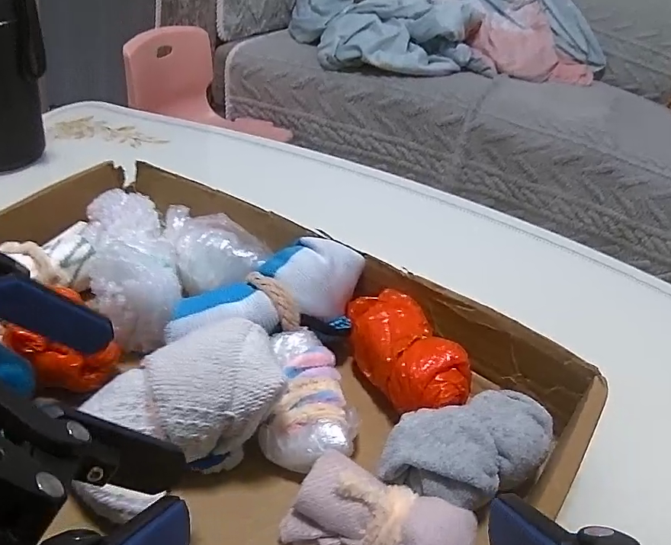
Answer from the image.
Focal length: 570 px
Point (x=576, y=315) lies at roughly 34.0cm from the camera.
Measured in 3D, the distance from point (x=500, y=293) to the grey sofa at (x=496, y=106) is 83.3cm.
The shallow cardboard box at (x=569, y=456) appears at a camera distance of 17.6cm.
A straight line from the shallow cardboard box at (x=569, y=456) to point (x=659, y=439) would be 12.3cm long.
The actual distance between point (x=576, y=315) and the black flask at (x=1, y=56) is close to 50.0cm.
As for the black flask at (x=1, y=56) and point (x=306, y=544), the farther away is the black flask at (x=1, y=56).
The distance between the lens and the grey sofa at (x=496, y=106) is 107.4cm.
